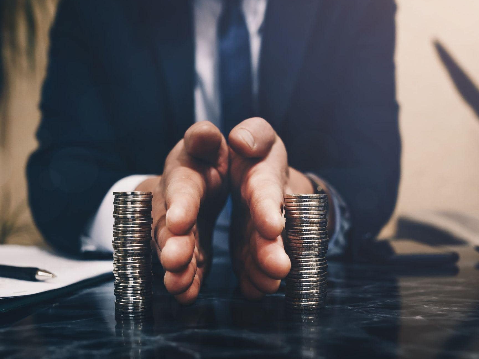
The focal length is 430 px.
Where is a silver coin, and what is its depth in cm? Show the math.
Pixel: (304, 225)
Edge pixels: (285, 224), (326, 225)
Size in pixels = sqrt((326 - 285)**2 + (225 - 224)**2) = 41 px
True size ~ 2.3 cm
Distance = focal length * true size / size in pixels = 430 * 2.3 / 41 = 24.1 cm
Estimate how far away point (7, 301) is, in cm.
24.4
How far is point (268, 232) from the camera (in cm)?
22.8
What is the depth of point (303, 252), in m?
0.238
